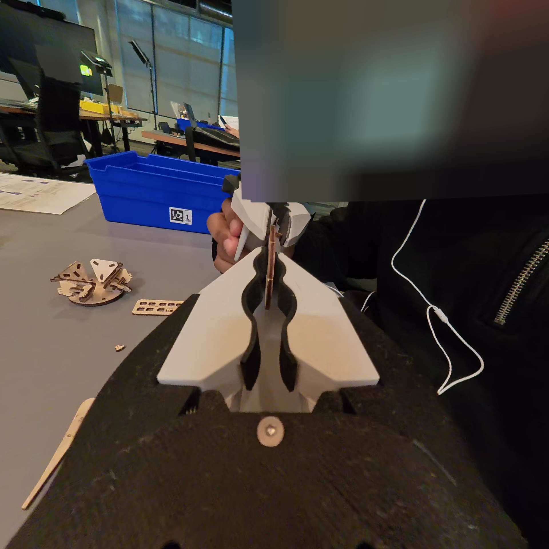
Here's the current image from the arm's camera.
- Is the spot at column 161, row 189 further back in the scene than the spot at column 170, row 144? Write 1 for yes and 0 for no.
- 0
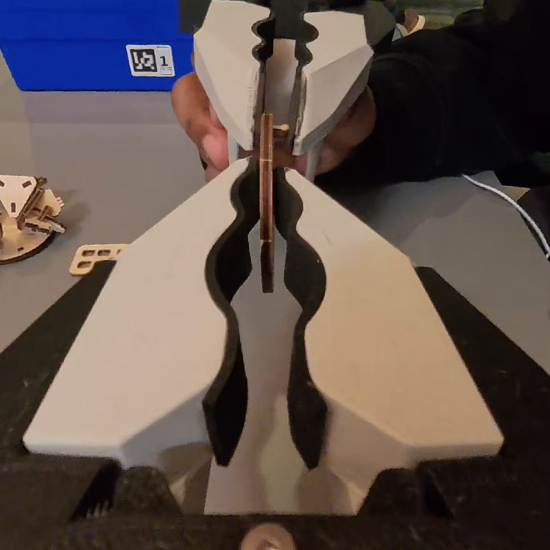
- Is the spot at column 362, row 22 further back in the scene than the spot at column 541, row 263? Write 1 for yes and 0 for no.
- 0
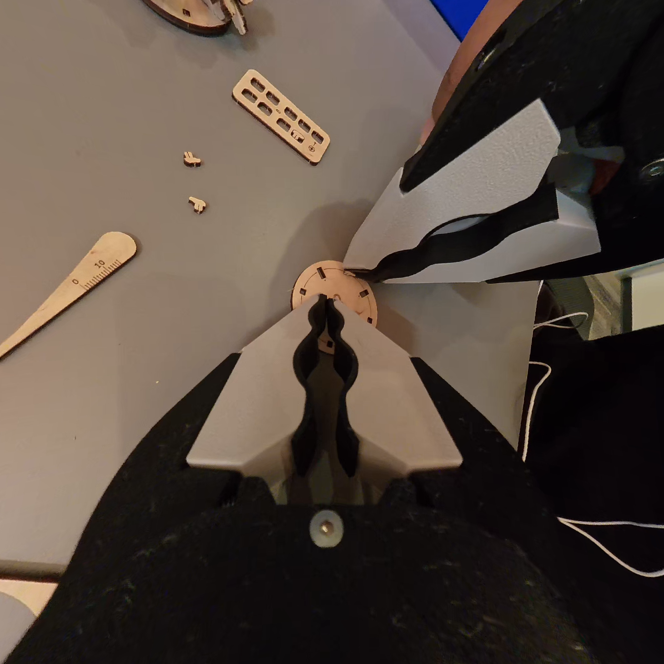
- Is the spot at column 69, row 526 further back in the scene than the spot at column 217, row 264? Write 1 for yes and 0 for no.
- 0
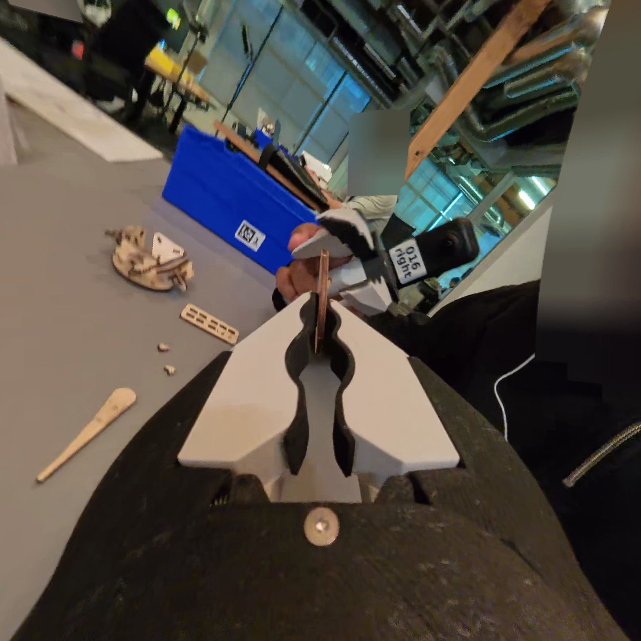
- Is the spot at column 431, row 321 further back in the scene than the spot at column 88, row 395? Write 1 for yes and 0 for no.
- 1
